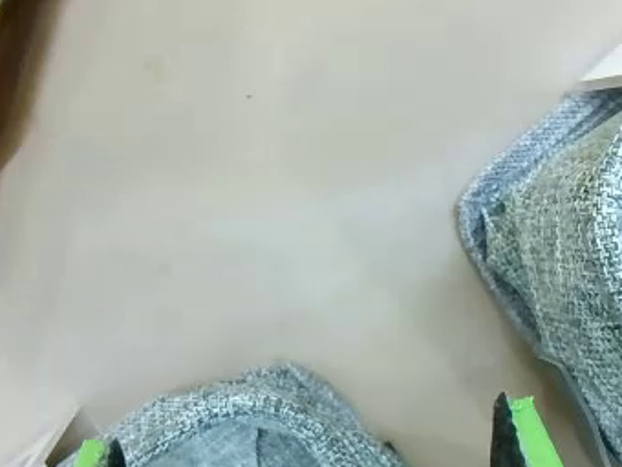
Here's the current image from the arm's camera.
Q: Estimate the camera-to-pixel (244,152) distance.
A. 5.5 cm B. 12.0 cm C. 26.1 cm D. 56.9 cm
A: C. 26.1 cm
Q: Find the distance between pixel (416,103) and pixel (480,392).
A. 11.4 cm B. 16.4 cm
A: A. 11.4 cm
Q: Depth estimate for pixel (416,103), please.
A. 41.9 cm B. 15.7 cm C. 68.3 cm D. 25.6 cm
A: D. 25.6 cm
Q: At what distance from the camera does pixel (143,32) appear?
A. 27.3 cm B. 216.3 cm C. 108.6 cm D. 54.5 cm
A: A. 27.3 cm
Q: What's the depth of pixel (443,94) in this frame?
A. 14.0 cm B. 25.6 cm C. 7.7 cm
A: B. 25.6 cm
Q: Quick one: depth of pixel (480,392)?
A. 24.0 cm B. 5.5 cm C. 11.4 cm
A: A. 24.0 cm
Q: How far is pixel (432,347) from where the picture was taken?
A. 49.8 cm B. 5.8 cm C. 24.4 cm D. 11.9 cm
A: C. 24.4 cm
